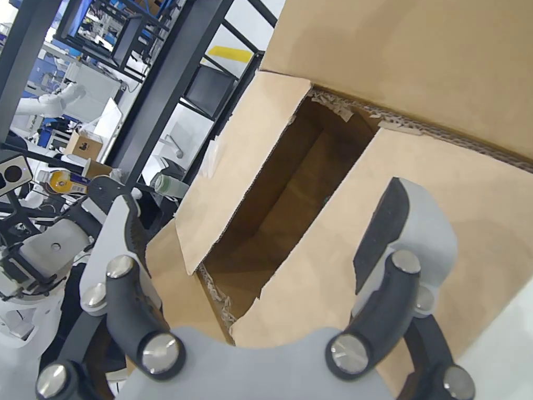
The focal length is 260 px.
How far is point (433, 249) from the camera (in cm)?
7.2
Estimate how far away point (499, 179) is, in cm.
12.9
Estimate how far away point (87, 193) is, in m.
0.263
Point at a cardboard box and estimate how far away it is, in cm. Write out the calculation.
Pixel: (85, 143)
Edge pixels: (80, 156), (89, 132)
Apparent span = √((89 − 80)² + (156 − 132)²) = 26 px
Physical span ≈ 14.4 cm
Depth = focal length × physical span ÷ apparent span = 260 × 14.4 ÷ 26 = 144.0 cm
